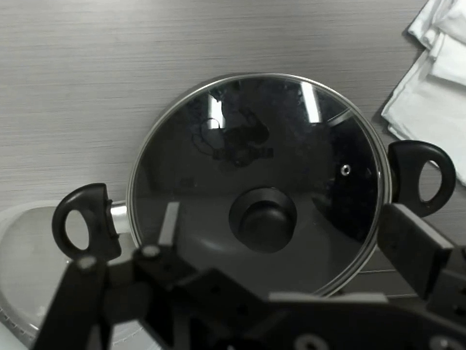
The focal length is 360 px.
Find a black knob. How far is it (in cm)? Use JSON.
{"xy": [267, 226], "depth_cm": 28.7}
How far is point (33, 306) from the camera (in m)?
0.493
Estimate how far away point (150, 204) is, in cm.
34.3
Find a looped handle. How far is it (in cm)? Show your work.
Position in the image: (405, 170)
Edge pixels: (419, 141), (427, 216)
Apparent size = √((427 - 419)² + (216 - 141)²) = 75 px
Actual size ≈ 7.2 cm
Depth = focal length · actual size / apparent size = 360 · 7.2 / 75 = 34.6 cm
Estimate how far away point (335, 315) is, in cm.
9.2
